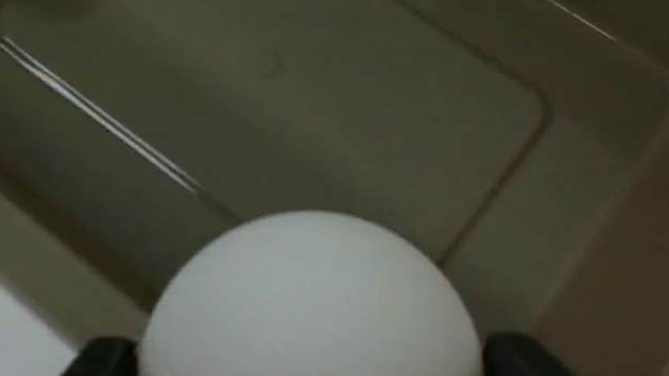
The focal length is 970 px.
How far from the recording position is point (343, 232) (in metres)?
0.118

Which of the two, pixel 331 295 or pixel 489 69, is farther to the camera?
pixel 489 69

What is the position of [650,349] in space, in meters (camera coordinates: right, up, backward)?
(0.072, -0.037, -0.231)

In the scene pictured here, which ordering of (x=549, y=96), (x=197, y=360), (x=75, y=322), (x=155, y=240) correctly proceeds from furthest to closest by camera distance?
(x=549, y=96)
(x=155, y=240)
(x=75, y=322)
(x=197, y=360)

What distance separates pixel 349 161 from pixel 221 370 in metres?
0.228

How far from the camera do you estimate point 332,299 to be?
0.108m

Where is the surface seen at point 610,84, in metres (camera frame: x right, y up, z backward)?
(0.098, 0.037, -0.352)

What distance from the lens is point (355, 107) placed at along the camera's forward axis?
33.9cm

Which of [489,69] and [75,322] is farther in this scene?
[489,69]

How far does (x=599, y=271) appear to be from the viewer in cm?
31.8

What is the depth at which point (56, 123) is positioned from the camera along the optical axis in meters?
0.322

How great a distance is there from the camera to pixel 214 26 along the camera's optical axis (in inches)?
13.64

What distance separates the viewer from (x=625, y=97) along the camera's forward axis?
1.153 ft

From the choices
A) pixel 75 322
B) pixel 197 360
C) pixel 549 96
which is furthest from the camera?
pixel 549 96

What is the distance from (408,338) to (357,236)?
1.6 cm

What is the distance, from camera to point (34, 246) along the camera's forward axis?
203 millimetres

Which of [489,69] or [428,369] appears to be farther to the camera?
[489,69]

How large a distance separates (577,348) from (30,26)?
21.1 cm

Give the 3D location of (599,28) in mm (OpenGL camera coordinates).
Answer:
(94, 57, -352)

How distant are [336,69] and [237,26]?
0.039 meters

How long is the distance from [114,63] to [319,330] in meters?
0.249

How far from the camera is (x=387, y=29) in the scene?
354mm
